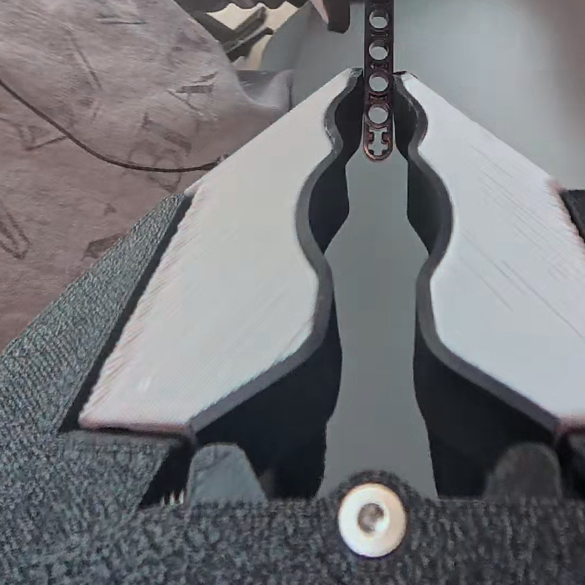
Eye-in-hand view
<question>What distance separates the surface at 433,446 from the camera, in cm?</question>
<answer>18.9 cm.</answer>
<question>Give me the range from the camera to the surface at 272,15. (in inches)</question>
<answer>20.1 in.</answer>
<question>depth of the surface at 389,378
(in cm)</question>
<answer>21.8 cm.</answer>
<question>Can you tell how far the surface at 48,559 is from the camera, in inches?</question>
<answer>2.4 in.</answer>
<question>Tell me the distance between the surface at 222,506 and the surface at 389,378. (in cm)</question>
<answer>16.3 cm.</answer>
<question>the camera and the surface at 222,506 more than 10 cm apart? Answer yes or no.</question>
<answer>No.</answer>
